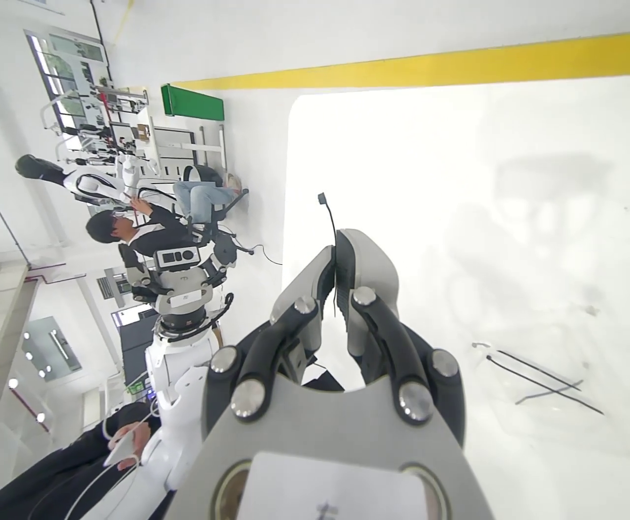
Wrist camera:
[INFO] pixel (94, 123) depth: 14.8 ft.
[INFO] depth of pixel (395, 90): 0.9 ft.
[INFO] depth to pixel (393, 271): 0.3 ft.
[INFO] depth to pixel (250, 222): 7.5 ft.
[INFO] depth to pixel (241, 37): 5.6 ft.
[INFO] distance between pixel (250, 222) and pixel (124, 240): 3.2 ft.
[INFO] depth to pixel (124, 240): 5.8 ft.
